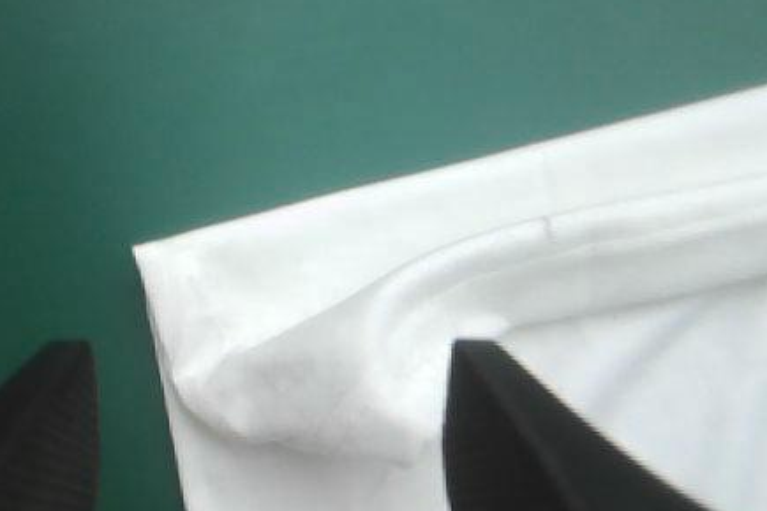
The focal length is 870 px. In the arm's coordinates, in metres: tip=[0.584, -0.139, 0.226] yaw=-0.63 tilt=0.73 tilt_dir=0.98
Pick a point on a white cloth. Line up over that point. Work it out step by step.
White cloth: pixel (649, 258)
Spot straight below the gripper: (293, 459)
Error right in the picture ≈ 0.113 m
Error up in the picture ≈ 0.057 m
Picture right, in the arm's axes = (cos(yaw), sin(yaw)) = (cos(-0.63), sin(-0.63)) = (0.808, -0.589)
Picture up, in the arm's axes = (-sin(yaw), cos(yaw)) = (0.589, 0.808)
Move = error right × picture right + error up × picture up = 0.113 × (0.808, -0.589) + 0.057 × (0.589, 0.808) = (0.125, -0.021) m
Goal = tip + move = (0.584, -0.139) + (0.125, -0.021) = (0.709, -0.160) m
Length of the move = √(0.125² + (-0.021)²) = 0.127 m
Lined up before moving (within 0.02 m)? 0.127 ≥ 0.02, so no
